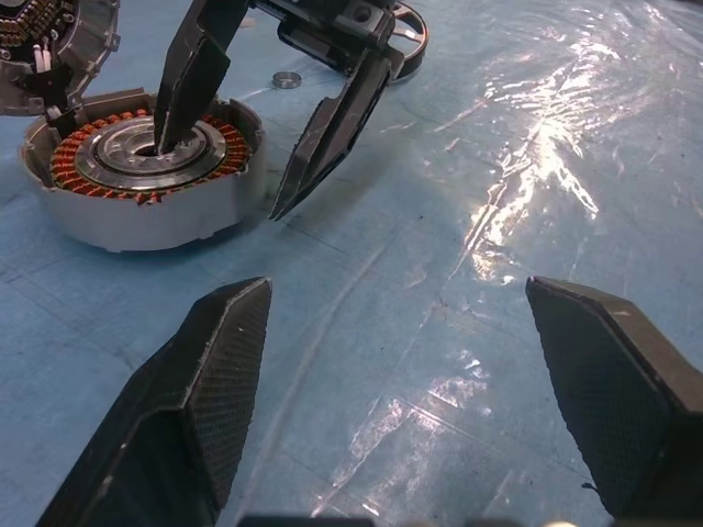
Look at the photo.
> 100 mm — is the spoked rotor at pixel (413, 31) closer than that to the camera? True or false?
False
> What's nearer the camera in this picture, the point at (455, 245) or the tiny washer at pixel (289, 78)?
The point at (455, 245)
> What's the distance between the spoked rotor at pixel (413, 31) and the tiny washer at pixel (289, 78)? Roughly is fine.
~105 mm
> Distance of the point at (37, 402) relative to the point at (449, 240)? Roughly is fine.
~168 mm
